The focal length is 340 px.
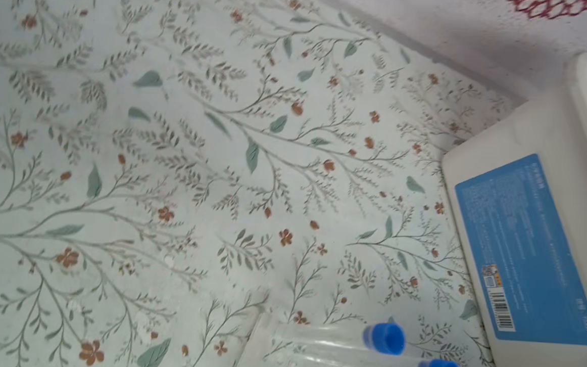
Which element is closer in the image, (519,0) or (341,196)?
(341,196)

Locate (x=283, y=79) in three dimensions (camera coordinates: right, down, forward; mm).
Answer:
(-18, -117, 428)

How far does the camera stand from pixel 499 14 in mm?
575

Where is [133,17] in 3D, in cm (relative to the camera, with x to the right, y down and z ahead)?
(-17.3, -16.5, 35.7)

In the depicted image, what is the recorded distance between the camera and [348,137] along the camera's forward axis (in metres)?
0.449

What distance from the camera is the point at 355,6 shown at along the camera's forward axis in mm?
559

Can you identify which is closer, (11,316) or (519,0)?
(11,316)

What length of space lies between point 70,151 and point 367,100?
0.366 meters

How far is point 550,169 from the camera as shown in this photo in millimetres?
389

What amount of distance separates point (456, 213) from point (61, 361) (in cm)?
47.3

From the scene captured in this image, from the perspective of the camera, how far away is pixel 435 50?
0.619 meters

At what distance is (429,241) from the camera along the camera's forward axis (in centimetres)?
46.0

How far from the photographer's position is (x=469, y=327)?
1.462 feet

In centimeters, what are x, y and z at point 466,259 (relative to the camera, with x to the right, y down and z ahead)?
(21.7, 9.4, 47.0)

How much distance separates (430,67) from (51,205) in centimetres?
54.4

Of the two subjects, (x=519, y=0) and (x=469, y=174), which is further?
(x=519, y=0)

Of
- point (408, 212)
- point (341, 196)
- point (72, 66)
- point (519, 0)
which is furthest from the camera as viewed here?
point (519, 0)

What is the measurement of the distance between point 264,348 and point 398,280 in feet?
0.608

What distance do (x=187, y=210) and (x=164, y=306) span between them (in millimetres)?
87

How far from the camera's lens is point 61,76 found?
0.301 meters

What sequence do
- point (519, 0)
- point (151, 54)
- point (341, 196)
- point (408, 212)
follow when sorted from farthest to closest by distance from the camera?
point (519, 0), point (408, 212), point (341, 196), point (151, 54)

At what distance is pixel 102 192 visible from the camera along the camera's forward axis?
0.287 meters

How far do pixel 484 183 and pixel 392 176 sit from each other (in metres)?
0.103
